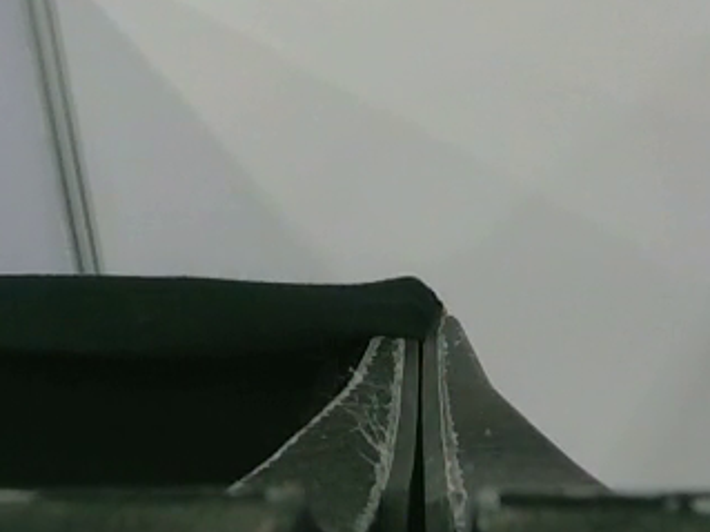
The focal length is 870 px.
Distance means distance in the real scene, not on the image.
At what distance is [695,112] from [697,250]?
14.5 centimetres

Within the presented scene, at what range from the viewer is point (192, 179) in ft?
3.816

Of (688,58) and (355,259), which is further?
(355,259)

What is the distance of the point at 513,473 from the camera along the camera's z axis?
0.082 metres

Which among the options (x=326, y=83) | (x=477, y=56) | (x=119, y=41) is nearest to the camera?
(x=477, y=56)

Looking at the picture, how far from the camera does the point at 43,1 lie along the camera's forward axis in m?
1.182

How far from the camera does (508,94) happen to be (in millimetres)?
937

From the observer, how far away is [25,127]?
1179mm

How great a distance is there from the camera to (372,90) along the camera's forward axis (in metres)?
1.011

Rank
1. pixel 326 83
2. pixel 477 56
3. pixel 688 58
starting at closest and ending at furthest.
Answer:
pixel 688 58, pixel 477 56, pixel 326 83

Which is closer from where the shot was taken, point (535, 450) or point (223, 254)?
point (535, 450)

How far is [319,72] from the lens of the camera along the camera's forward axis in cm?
103.7

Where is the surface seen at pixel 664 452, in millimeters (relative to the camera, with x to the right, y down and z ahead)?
(345, 209, 955)

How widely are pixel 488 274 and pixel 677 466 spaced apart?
299 millimetres

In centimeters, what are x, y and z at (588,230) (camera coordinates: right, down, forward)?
(25.6, -3.9, 93.4)

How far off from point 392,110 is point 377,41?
0.081 metres

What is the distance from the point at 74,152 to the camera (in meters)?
1.239

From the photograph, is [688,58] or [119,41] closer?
[688,58]

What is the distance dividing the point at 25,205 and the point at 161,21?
0.304 m

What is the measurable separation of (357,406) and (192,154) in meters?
1.083

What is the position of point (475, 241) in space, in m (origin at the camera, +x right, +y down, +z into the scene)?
(0.140, -0.029, 1.000)

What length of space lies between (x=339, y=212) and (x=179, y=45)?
0.300 m

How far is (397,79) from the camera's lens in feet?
3.258
